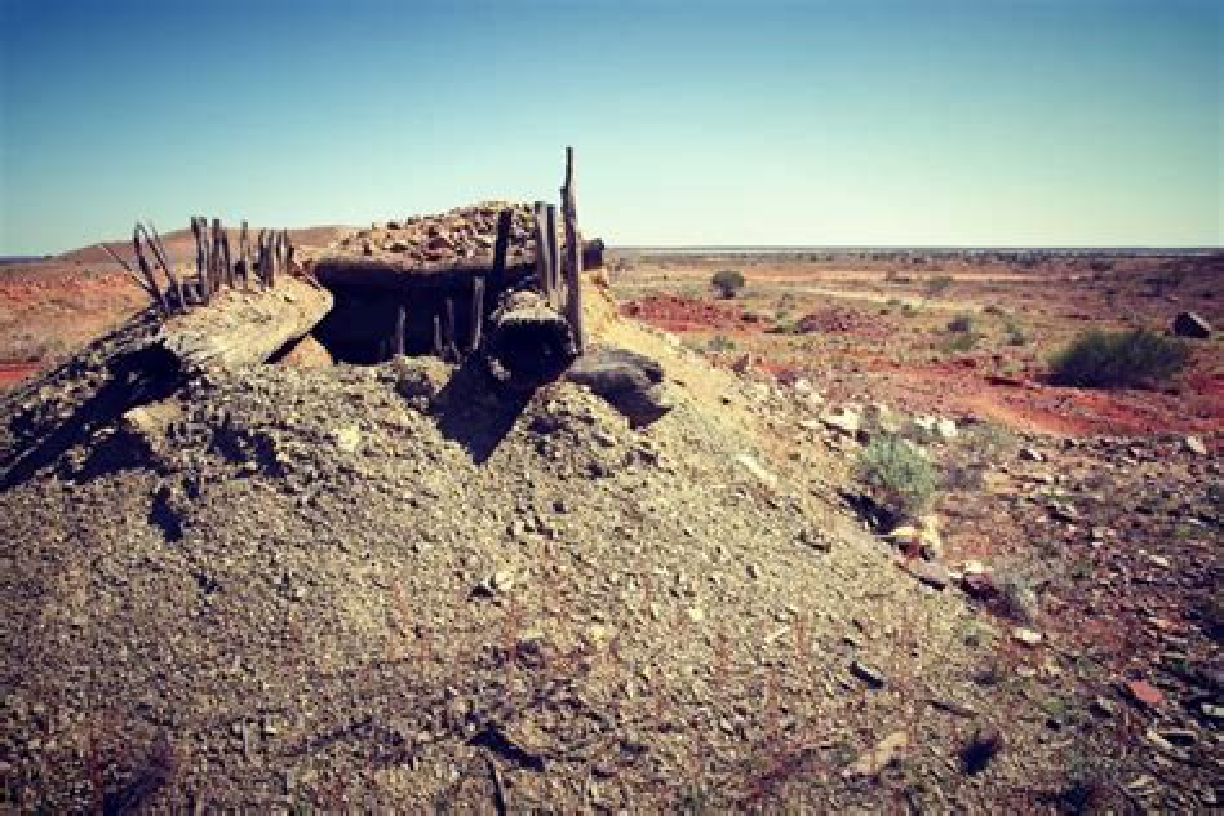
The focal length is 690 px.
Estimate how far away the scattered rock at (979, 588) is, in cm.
599.4
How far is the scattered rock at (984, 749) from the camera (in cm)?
426.8
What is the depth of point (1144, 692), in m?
4.852
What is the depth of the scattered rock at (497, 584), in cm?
479.7
